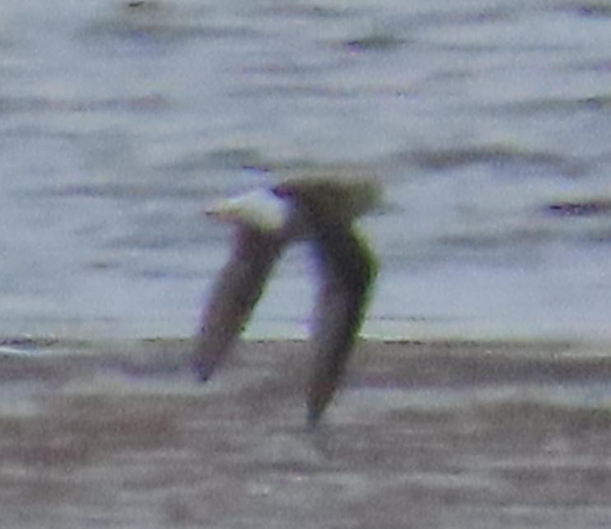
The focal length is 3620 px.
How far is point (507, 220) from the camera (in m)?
4.696
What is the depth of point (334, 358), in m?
3.688
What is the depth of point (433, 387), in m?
3.866
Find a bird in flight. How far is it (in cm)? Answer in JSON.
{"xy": [263, 249], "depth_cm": 364.1}
